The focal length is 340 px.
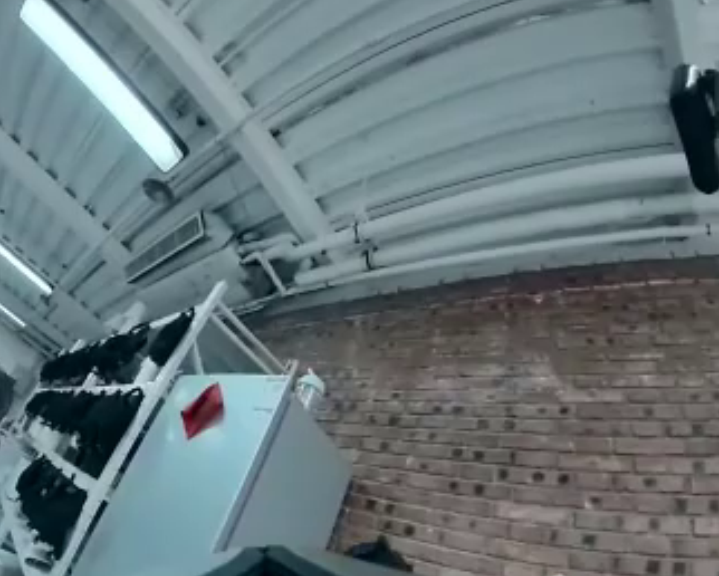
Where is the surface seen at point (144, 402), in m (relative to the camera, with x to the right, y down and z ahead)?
(-0.764, 0.388, 0.987)

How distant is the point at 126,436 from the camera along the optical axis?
88.1 centimetres

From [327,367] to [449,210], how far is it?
955mm

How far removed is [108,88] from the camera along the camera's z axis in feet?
4.412

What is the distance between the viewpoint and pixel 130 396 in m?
1.002

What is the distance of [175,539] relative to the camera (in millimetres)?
563

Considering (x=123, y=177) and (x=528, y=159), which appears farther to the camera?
(x=123, y=177)

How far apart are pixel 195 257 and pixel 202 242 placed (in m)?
0.206

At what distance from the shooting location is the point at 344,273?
190.4cm

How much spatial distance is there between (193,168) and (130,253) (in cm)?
136.2

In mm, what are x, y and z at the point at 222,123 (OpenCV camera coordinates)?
(-657, -893, 1669)

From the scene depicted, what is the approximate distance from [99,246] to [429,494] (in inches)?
129.80

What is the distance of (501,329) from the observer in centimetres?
149.4

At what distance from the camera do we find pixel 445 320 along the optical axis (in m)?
1.668

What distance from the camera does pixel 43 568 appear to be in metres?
0.540

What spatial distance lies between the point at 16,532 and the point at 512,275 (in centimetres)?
266.1

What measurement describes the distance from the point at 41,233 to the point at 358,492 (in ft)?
13.593

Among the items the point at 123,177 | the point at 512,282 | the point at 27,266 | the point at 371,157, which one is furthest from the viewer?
the point at 27,266

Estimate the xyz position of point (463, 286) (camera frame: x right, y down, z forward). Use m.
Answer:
(0.527, -0.015, 1.798)

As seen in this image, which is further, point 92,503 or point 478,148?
point 478,148

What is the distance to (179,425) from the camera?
2.871ft

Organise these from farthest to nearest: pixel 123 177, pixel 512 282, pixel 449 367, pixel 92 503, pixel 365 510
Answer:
1. pixel 123 177
2. pixel 512 282
3. pixel 449 367
4. pixel 365 510
5. pixel 92 503
